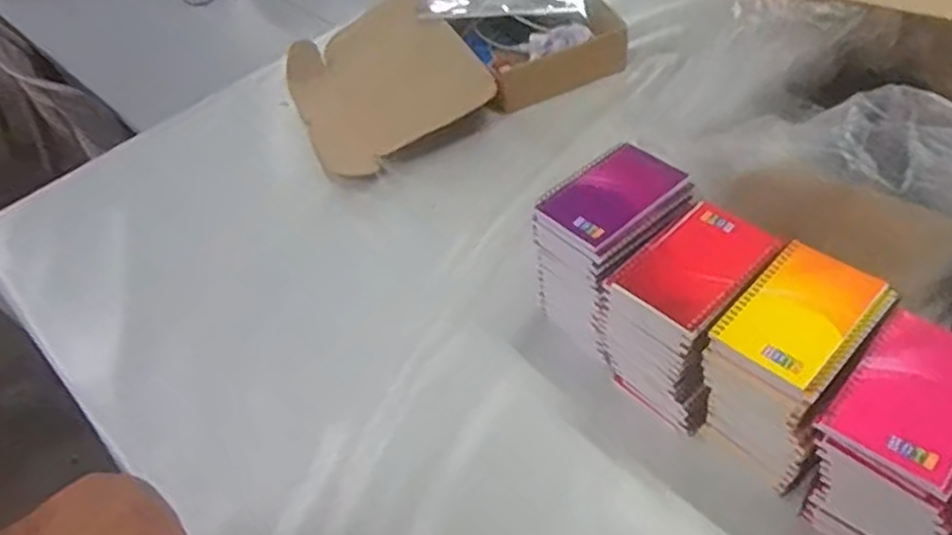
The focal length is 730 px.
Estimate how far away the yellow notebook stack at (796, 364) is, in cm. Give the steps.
Edge pixels: (837, 259), (734, 450)
Actual span ~ 18.9 cm
Apparent span = sqrt((837 - 734)**2 + (450 - 259)**2) = 217 px
Distance from the camera = focal length * actual span / apparent span = 730 * 18.9 / 217 = 63.6 cm
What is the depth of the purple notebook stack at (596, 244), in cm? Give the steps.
Edge pixels: (641, 149), (551, 321)
Actual span ~ 20.0 cm
Apparent span = sqrt((641 - 551)**2 + (321 - 149)**2) = 194 px
Distance from the camera = focal length * actual span / apparent span = 730 * 20.0 / 194 = 75.3 cm
